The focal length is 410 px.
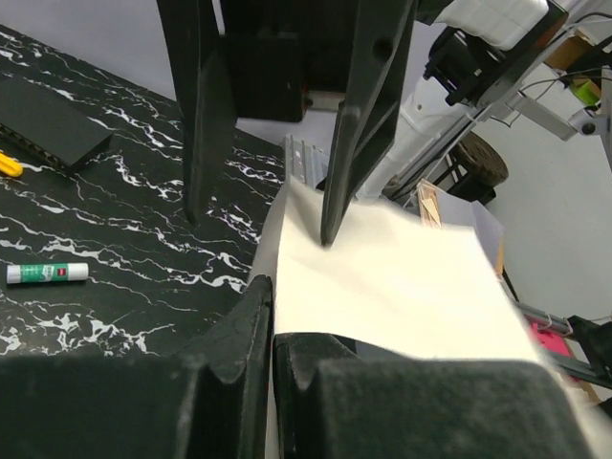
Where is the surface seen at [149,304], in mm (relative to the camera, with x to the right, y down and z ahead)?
(-195, 94, 501)

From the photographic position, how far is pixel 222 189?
27.67 inches

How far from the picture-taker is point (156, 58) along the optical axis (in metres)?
0.755

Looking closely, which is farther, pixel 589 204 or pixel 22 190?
pixel 589 204

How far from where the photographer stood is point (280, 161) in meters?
0.850

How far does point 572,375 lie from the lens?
36.64 inches

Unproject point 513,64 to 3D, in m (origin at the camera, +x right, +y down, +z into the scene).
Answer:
(0.221, -0.176, 0.455)

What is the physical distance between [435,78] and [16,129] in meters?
0.543

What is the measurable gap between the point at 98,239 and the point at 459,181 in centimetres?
174.3

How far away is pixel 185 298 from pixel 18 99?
0.369 metres

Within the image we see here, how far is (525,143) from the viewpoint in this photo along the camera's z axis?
2.751 m

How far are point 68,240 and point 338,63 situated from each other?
43.6cm

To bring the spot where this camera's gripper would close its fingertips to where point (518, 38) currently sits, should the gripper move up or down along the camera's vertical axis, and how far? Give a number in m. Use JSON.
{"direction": "up", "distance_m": 0.214}

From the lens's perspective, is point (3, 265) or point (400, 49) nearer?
point (400, 49)

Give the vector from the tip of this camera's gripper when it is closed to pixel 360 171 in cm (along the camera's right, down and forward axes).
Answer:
(3.9, -4.7, 5.5)

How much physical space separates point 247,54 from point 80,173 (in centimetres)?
46.3

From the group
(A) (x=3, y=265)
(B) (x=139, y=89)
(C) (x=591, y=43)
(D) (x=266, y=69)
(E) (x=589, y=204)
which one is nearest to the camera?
(D) (x=266, y=69)

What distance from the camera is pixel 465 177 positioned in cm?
190.7

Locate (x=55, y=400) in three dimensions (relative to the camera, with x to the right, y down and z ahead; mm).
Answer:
(-19, 13, 30)

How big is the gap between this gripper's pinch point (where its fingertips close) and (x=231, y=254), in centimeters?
48.5

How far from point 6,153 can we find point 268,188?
0.412 meters

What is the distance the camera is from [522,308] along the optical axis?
0.964 meters

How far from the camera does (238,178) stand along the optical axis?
741 mm

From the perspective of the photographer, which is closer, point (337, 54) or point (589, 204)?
point (337, 54)

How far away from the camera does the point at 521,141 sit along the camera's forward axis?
2.774m

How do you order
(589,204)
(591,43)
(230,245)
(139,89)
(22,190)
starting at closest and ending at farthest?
(22,190) < (230,245) < (139,89) < (589,204) < (591,43)

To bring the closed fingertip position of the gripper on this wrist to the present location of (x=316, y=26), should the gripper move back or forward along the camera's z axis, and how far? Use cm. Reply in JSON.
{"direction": "forward", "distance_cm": 4.2}
